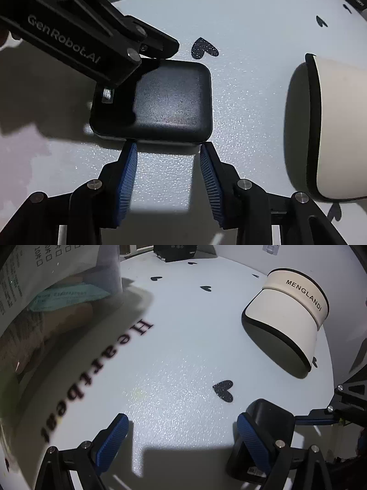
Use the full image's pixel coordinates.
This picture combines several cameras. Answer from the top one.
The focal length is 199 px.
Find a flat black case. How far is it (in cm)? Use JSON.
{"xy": [164, 104], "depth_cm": 13.5}
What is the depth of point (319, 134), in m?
0.115
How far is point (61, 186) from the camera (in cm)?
12.4
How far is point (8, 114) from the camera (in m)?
0.141
